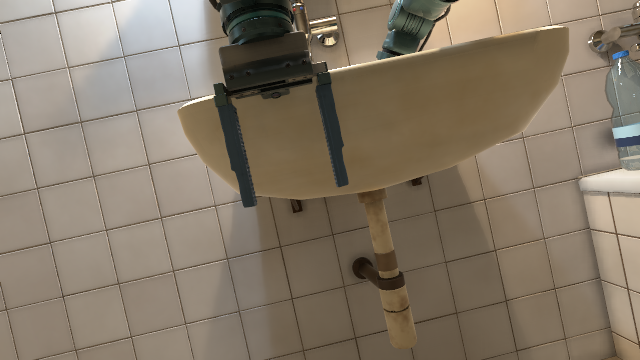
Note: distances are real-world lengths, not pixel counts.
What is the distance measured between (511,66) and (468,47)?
0.217 feet

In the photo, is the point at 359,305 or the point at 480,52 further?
the point at 359,305

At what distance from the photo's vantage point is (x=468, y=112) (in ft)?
1.39

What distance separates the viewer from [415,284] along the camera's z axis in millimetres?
868

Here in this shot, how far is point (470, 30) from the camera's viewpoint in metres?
0.87

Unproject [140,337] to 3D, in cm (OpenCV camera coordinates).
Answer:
(-49.8, 43.7, 83.4)

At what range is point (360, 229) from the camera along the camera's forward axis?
860 millimetres

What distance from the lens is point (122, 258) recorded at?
0.83 meters

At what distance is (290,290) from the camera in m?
0.85

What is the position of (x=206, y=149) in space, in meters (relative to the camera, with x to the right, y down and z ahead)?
(-0.155, -0.042, 0.410)

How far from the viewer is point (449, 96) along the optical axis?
0.41 m

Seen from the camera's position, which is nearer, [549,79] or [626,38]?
[549,79]

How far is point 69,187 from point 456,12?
1193 millimetres

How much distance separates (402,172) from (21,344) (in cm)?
110.5

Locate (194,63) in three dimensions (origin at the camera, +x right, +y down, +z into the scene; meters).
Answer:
(-0.349, -0.324, 0.836)

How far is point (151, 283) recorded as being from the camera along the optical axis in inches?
32.84

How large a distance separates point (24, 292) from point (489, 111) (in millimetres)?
1189

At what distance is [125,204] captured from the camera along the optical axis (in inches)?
32.67

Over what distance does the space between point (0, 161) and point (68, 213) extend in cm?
22.7

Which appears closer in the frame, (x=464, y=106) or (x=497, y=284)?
(x=464, y=106)

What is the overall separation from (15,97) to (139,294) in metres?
0.63
